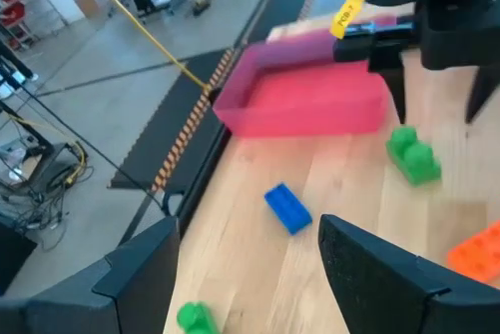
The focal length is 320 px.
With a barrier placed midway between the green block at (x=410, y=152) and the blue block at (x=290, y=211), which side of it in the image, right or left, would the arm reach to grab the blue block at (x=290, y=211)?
left
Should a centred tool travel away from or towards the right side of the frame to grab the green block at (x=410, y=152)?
towards
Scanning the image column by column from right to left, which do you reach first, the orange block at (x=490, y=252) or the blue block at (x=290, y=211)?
the orange block
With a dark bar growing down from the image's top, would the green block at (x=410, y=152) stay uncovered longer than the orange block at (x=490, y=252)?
no
